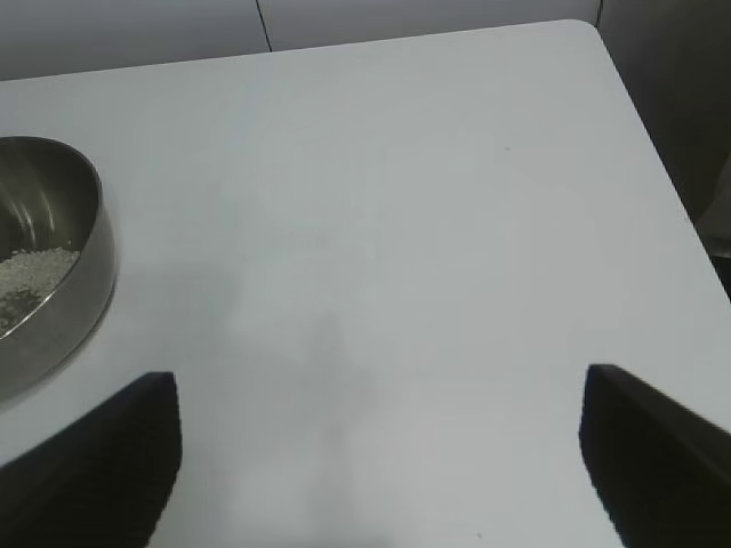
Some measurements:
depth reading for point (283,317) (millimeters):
384
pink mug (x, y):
No pink mug visible.
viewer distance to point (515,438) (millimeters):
319
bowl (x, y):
(80,285)
